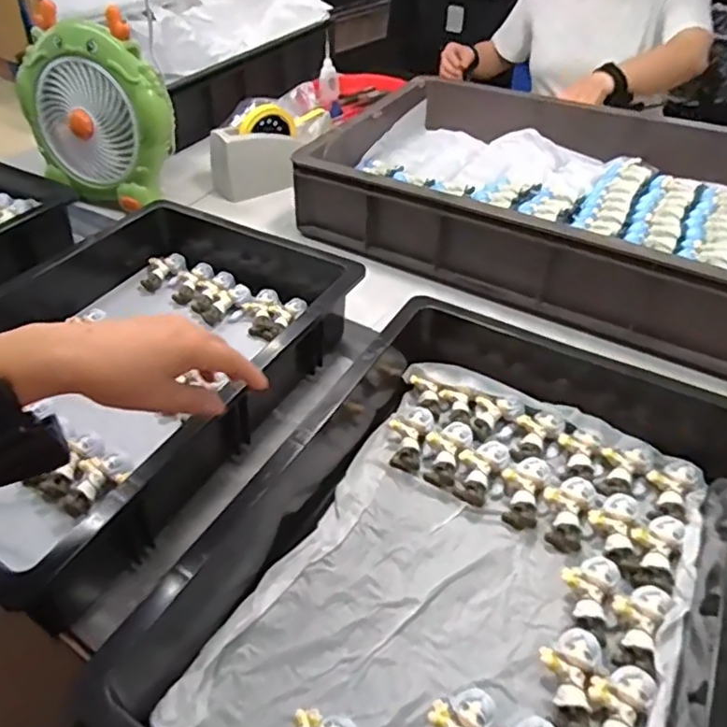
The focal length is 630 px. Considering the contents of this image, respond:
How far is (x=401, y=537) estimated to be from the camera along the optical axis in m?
0.51

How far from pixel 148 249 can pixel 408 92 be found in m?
0.48

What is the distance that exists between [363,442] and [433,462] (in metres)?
0.06

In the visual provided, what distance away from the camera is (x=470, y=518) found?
52.1 cm

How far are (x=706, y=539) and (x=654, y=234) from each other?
392 millimetres

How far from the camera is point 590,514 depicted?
1.679ft

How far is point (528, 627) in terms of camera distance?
1.519ft

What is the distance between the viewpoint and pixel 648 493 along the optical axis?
53.8 centimetres

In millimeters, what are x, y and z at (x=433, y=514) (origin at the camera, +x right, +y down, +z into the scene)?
(54, 119, 522)

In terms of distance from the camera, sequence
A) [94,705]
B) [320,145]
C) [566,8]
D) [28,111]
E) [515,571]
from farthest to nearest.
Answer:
[566,8] > [28,111] > [320,145] > [515,571] > [94,705]

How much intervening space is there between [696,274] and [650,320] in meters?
0.07

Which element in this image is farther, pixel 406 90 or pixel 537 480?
pixel 406 90

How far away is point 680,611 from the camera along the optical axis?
0.45 meters

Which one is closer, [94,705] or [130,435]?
[94,705]

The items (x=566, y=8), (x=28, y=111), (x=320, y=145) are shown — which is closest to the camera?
(x=320, y=145)

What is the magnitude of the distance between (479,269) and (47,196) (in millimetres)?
623

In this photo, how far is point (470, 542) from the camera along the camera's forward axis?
50.7 centimetres

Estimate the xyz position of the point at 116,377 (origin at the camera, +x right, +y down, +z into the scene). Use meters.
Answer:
(-0.149, 0.009, 0.367)

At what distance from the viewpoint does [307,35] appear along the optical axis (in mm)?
1216

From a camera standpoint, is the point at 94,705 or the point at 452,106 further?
the point at 452,106

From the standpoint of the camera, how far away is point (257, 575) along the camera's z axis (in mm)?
475

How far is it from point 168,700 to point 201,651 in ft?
0.12

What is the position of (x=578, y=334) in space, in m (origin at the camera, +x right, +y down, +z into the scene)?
(0.228, -0.033, 0.691)
